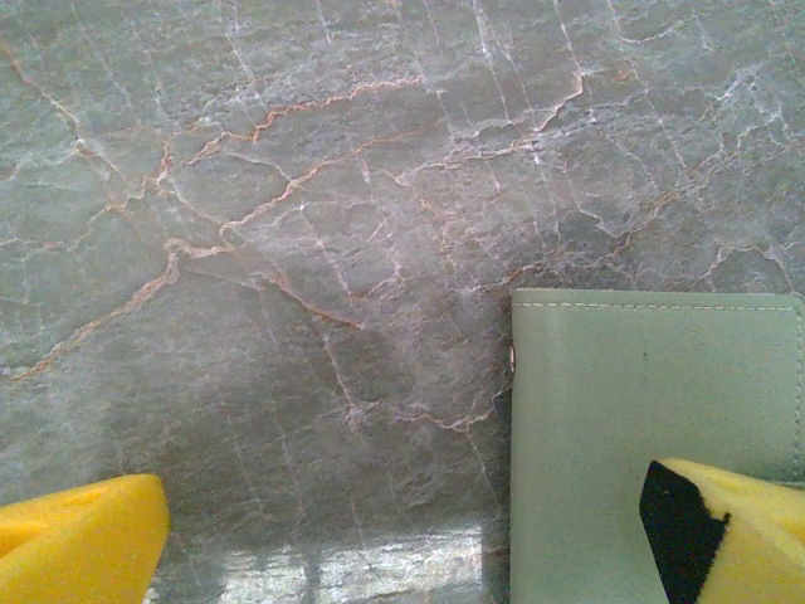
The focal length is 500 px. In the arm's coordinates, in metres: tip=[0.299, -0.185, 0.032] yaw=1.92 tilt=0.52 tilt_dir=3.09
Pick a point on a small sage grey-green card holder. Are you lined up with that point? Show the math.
Small sage grey-green card holder: at (630, 378)
Where the gripper would land: (383, 455)
Error right in the picture ≈ 0.054 m
Error up in the picture ≈ 0.017 m
Picture right, in the arm's axes = (cos(yaw), sin(yaw)) = (cos(1.92), sin(1.92)) = (-0.342, 0.940)
Picture up, in the arm's axes = (-sin(yaw), cos(yaw)) = (-0.940, -0.342)
Move = error right * picture right + error up * picture up = 0.054 * (-0.342, 0.940) + 0.017 * (-0.940, -0.342) = (-0.034, 0.045) m
Target = tip + move = (0.299, -0.185) + (-0.034, 0.045) = (0.265, -0.140) m
Length of the move = sqrt((-0.034)^2 + 0.045^2) = 0.056 m
Lined up (within 0.02 m)? 0.056 >= 0.02, so no
